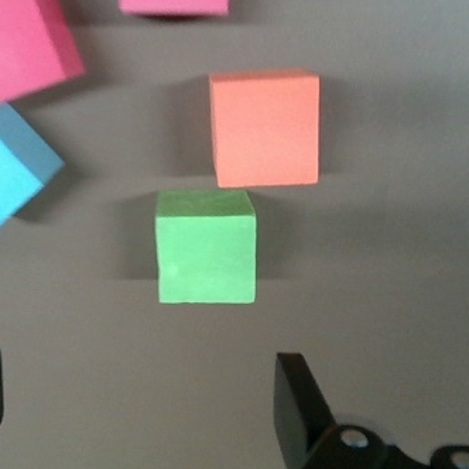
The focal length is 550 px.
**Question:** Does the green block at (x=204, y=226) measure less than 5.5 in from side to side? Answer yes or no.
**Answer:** yes

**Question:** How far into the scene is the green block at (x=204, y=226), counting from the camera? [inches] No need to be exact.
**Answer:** approx. 13 in

